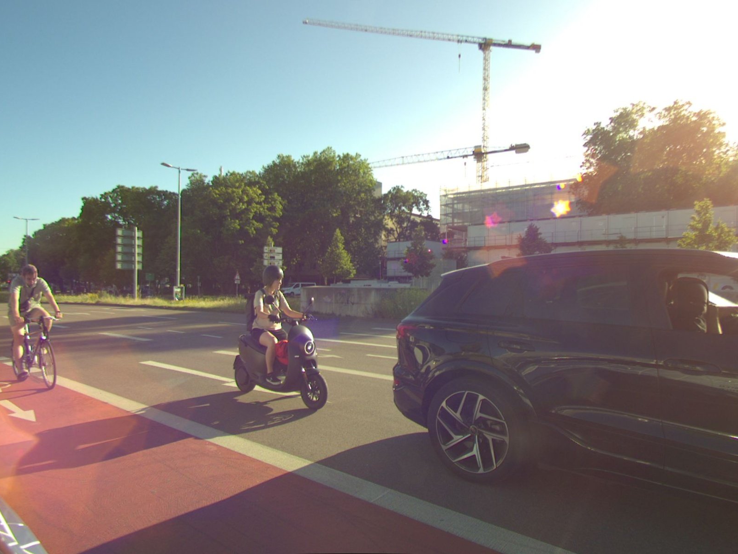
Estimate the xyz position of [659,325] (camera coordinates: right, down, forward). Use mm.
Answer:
(1686, 276, 2728)

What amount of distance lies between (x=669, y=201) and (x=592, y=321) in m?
55.2

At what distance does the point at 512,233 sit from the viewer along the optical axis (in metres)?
51.4

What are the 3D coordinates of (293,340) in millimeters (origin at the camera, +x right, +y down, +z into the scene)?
(-989, 795, 5955)

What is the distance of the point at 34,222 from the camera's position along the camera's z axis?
48350 mm

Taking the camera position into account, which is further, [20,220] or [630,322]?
[20,220]

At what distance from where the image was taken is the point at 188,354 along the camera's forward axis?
9.53m

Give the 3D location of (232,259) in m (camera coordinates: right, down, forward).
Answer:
(-19.18, -2.35, 63.91)

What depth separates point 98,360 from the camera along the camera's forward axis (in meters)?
8.89

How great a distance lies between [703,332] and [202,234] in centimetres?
7427

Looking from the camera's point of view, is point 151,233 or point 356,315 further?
point 151,233

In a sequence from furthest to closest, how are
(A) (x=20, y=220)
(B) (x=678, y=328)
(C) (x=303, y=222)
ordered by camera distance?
(C) (x=303, y=222)
(A) (x=20, y=220)
(B) (x=678, y=328)

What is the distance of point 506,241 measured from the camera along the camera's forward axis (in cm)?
5159

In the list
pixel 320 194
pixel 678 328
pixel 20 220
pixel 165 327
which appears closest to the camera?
pixel 678 328

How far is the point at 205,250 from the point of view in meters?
59.0

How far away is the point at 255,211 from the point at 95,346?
5623cm

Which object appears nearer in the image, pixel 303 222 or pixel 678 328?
pixel 678 328

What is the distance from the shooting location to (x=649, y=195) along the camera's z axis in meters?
50.2

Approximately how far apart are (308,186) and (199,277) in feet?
79.4

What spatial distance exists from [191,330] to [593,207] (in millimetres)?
57666

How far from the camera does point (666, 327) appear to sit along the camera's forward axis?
2758mm

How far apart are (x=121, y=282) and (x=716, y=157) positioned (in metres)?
78.2

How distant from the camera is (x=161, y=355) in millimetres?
9671
